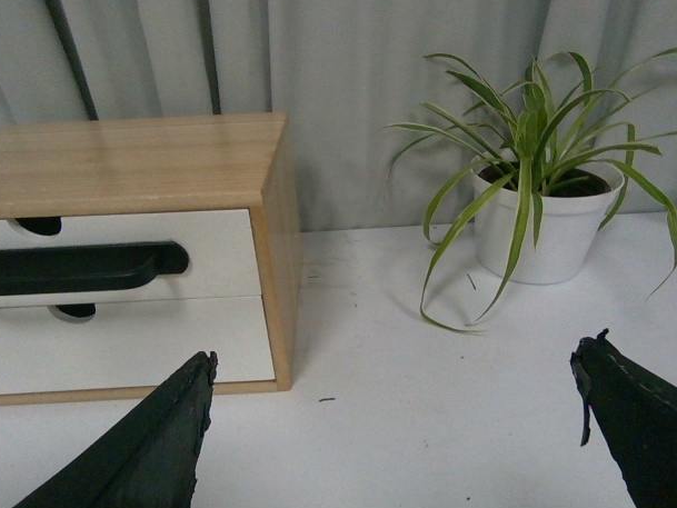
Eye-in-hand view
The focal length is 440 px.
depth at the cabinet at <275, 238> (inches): 14.8
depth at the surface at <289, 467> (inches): 14.7
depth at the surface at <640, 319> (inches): 20.4
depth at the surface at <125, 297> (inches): 14.5
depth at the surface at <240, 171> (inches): 14.4
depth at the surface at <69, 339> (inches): 15.5
